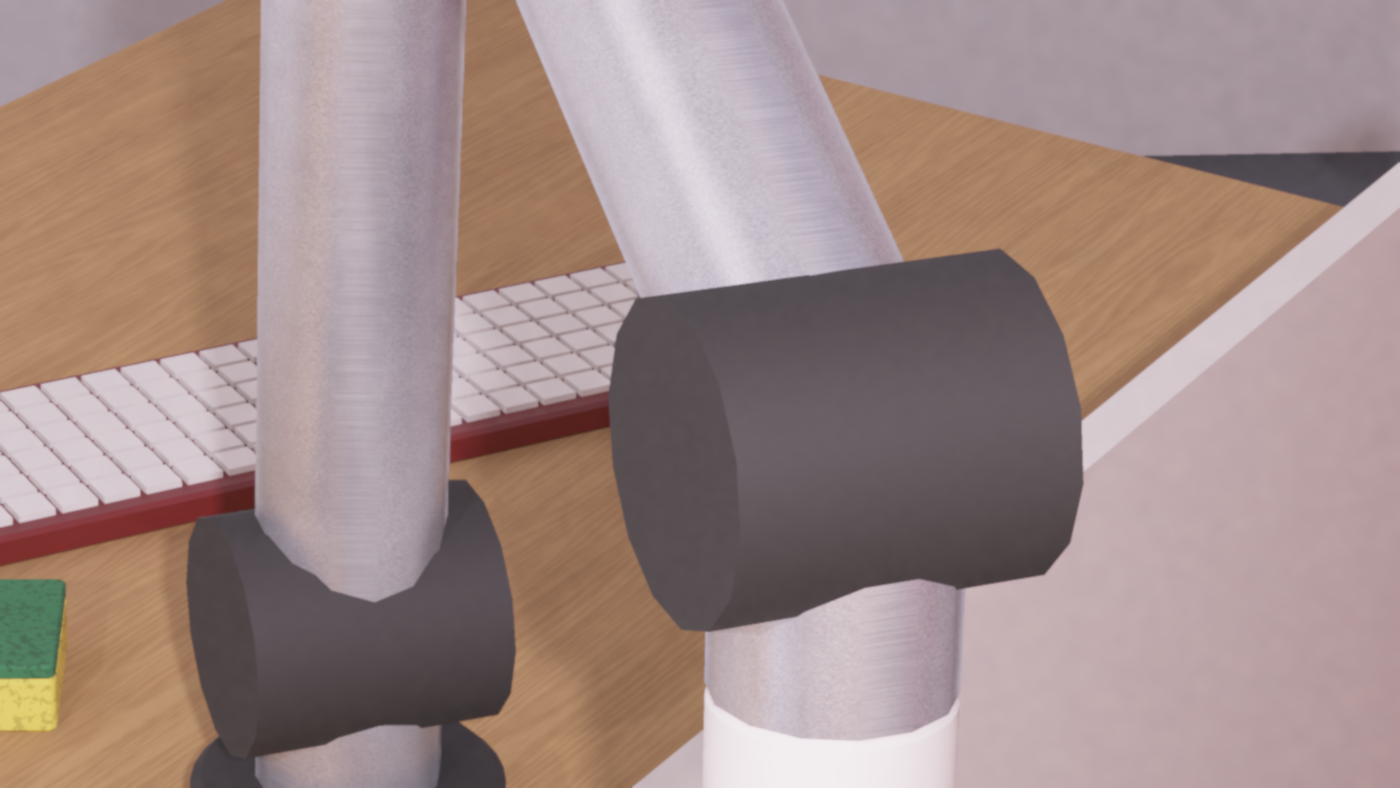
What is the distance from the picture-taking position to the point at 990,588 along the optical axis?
1.56 metres

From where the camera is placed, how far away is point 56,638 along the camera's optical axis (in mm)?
1625

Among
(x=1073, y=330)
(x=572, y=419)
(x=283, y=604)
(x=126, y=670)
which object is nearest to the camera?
(x=283, y=604)

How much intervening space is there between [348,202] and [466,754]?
252mm

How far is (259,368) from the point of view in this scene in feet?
4.76

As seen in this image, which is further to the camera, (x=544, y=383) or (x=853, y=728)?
(x=544, y=383)

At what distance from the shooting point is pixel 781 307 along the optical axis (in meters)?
1.05

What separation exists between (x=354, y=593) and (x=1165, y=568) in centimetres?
40.1

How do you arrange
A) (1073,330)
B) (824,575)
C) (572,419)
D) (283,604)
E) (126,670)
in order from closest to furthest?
(824,575) → (283,604) → (126,670) → (572,419) → (1073,330)

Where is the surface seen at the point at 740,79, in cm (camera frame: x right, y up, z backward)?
(1.1, 8.2, -110.9)

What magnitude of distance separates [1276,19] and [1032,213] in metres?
2.57

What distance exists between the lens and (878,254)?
1089 mm

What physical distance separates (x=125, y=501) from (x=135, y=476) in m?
0.02

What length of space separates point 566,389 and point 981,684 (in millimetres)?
349

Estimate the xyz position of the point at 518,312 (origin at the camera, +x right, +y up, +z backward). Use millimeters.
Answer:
(-83, 37, -1939)

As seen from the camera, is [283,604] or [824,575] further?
[283,604]

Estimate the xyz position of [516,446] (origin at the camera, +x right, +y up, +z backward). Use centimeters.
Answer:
(-8.0, -2.3, -184.9)

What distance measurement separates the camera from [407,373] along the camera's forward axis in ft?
4.69

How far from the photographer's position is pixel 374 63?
4.490 ft

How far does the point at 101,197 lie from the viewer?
2082 mm

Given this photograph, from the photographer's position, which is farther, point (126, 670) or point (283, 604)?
point (126, 670)

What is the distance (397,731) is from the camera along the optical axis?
1.50m

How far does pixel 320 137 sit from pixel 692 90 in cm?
30.1
